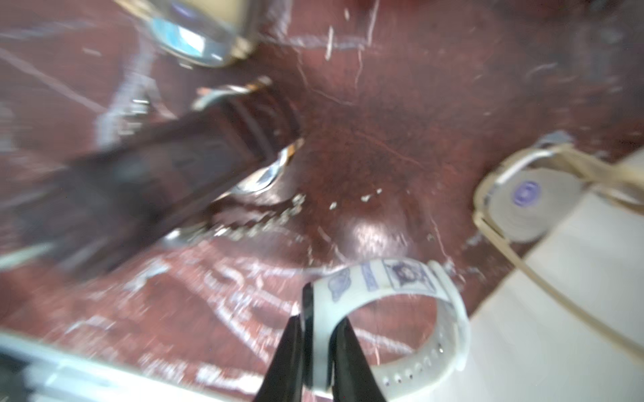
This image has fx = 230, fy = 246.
How far from the camera would you say the white rubber-strapped watch near (374, 279) is?

0.079 m, roughly.

So how far away from us is the purple sticker near (528, 190) in this picture?

It's 0.090 m away.

The purple sticker near (528, 190) — how wide is it in reality?

Probably around 0.010 m.

How far apart, point to point, are the white rubber-strapped watch near (374, 279) and the purple sticker near (528, 190)?

About 0.072 m, straight-line.

